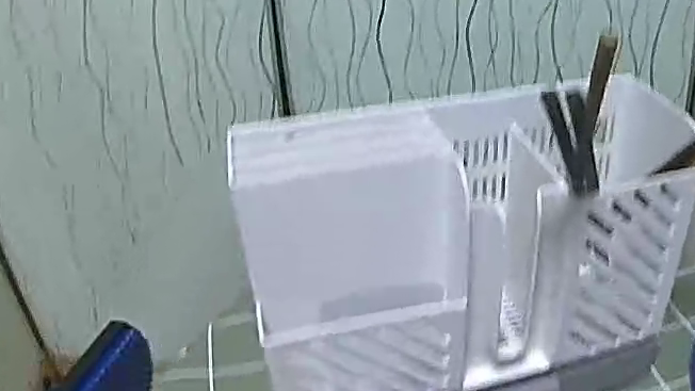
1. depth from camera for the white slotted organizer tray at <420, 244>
It's about 12.5 in away.
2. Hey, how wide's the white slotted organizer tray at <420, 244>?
I'd estimate 6.5 in.
